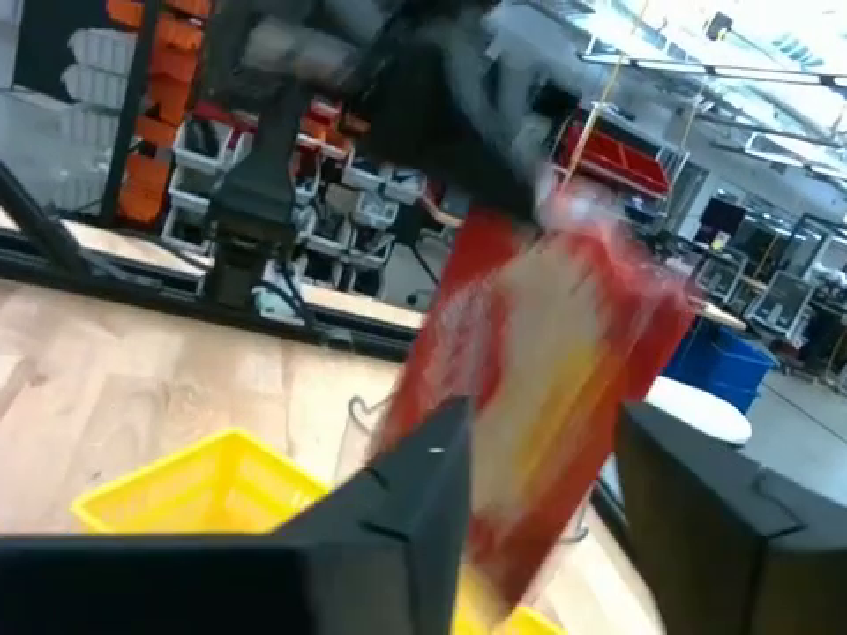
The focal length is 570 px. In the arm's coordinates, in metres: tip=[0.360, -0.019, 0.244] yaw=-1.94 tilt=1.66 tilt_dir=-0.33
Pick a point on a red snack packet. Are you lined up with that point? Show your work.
Red snack packet: pixel (560, 314)
Going straight down, the gripper lands: below the picture
Offset right in the picture ≈ 0.012 m
Offset up in the picture ≈ 0.079 m
Picture right, in the arm's axes = (cos(yaw), sin(yaw)) = (cos(-1.94), sin(-1.94)) = (-0.361, -0.933)
Picture up, in the arm's axes = (-sin(yaw), cos(yaw)) = (0.933, -0.361)
Move = offset right × picture right + offset up × picture up = 0.012 × (-0.361, -0.933) + 0.079 × (0.933, -0.361) = (0.069, -0.040) m
New position = tip + move = (0.360, -0.019) + (0.069, -0.040) = (0.429, -0.059) m
Distance to move = √(0.069² + (-0.040)²) = 0.080 m
Lined up (within 0.02 m)? 0.080 ≥ 0.02, so no
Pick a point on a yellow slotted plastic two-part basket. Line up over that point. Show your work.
Yellow slotted plastic two-part basket: pixel (226, 485)
Going straight down, the gripper lands: below the picture
Offset right in the picture ≈ -0.112 m
Offset up in the picture ≈ 0.224 m
Picture right, in the arm's axes = (cos(yaw), sin(yaw)) = (cos(-1.94), sin(-1.94)) = (-0.361, -0.933)
Picture up, in the arm's axes = (-sin(yaw), cos(yaw)) = (0.933, -0.361)
Move = offset right × picture right + offset up × picture up = -0.112 × (-0.361, -0.933) + 0.224 × (0.933, -0.361) = (0.249, 0.024) m
New position = tip + move = (0.360, -0.019) + (0.249, 0.024) = (0.609, 0.005) m
Distance to move = √(0.249² + 0.024²) = 0.250 m
Lined up already (within 0.02 m)? 0.250 ≥ 0.02, so no
